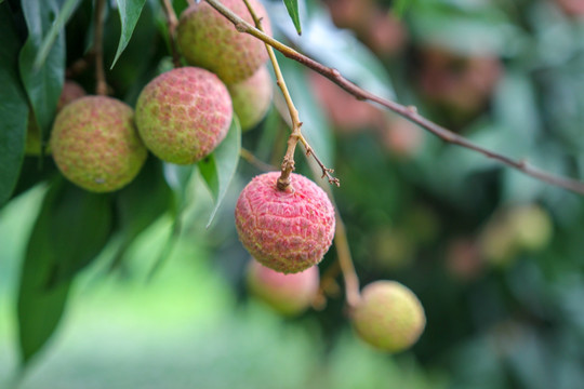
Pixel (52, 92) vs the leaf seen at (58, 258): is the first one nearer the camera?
yes
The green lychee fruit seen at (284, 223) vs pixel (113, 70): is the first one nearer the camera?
yes
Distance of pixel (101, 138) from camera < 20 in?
yes
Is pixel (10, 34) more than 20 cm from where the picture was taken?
yes
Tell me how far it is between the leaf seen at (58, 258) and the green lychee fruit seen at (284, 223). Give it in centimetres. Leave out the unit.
11.9
